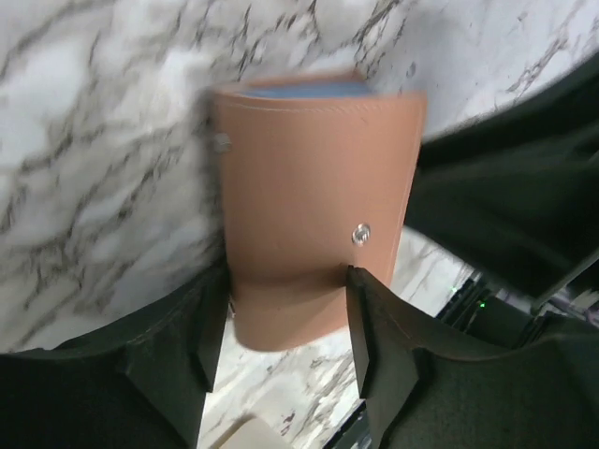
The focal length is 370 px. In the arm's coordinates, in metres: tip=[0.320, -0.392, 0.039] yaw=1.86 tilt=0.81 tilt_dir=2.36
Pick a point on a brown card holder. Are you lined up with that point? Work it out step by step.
Brown card holder: pixel (316, 170)
Spot straight below the gripper: (286, 275)
Error right in the picture ≈ 0.005 m
Error up in the picture ≈ 0.048 m
Picture right, in the arm's axes = (cos(yaw), sin(yaw)) = (cos(1.86), sin(1.86)) = (-0.285, 0.958)
Picture up, in the arm's axes = (-sin(yaw), cos(yaw)) = (-0.958, -0.285)
Move = error right · picture right + error up · picture up = 0.005 · (-0.285, 0.958) + 0.048 · (-0.958, -0.285) = (-0.047, -0.009) m
Target = tip + move = (0.320, -0.392) + (-0.047, -0.009) = (0.273, -0.401) m
Length of the move = √((-0.047)² + (-0.009)²) = 0.048 m
Lined up (within 0.02 m)? 0.048 ≥ 0.02, so no
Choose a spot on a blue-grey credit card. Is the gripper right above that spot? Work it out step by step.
Blue-grey credit card: pixel (329, 89)
Spot straight below the gripper: (286, 275)
Error right in the picture ≈ 0.034 m
Error up in the picture ≈ 0.067 m
Picture right, in the arm's axes = (cos(yaw), sin(yaw)) = (cos(1.86), sin(1.86)) = (-0.285, 0.958)
Picture up, in the arm's axes = (-sin(yaw), cos(yaw)) = (-0.958, -0.285)
Move = error right · picture right + error up · picture up = 0.034 · (-0.285, 0.958) + 0.067 · (-0.958, -0.285) = (-0.074, 0.013) m
Target = tip + move = (0.320, -0.392) + (-0.074, 0.013) = (0.246, -0.379) m
Length of the move = √((-0.074)² + 0.013²) = 0.075 m
Lined up (within 0.02 m)? 0.075 ≥ 0.02, so no
